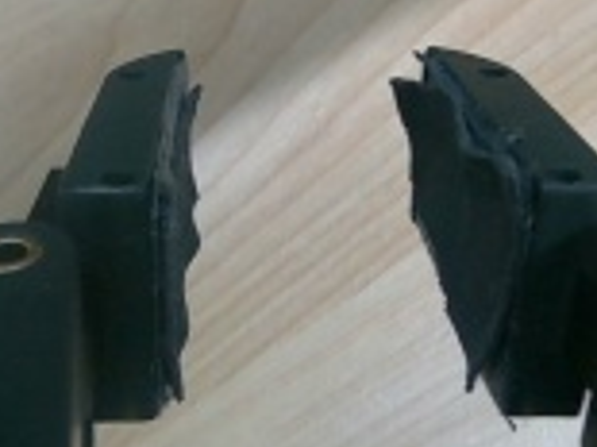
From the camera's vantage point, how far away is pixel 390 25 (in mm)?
197

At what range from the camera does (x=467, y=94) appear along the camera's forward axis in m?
0.102

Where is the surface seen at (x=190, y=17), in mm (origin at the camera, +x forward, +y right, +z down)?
(193, -26, -49)

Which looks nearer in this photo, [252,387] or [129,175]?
[129,175]

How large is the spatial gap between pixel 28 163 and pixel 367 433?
0.306 feet

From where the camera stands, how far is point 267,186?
187mm

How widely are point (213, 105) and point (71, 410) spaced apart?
13.5 cm

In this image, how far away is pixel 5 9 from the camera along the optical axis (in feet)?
0.618

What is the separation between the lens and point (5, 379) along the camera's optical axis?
63 millimetres

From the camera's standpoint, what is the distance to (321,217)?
18.7 centimetres

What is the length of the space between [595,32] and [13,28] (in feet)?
0.454

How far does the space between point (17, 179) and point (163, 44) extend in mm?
45

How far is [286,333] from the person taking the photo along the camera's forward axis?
0.182m

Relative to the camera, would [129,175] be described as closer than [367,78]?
Yes

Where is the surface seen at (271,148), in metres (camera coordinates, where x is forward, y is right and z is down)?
(0.189, -0.006, -0.017)

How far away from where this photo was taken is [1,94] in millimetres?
185

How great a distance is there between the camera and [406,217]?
7.43 inches

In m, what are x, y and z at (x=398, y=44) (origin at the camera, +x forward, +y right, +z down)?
(0.197, 0.023, -0.043)

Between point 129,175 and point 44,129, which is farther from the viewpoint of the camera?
point 44,129

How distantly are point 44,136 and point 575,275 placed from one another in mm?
131

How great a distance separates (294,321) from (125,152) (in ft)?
0.323
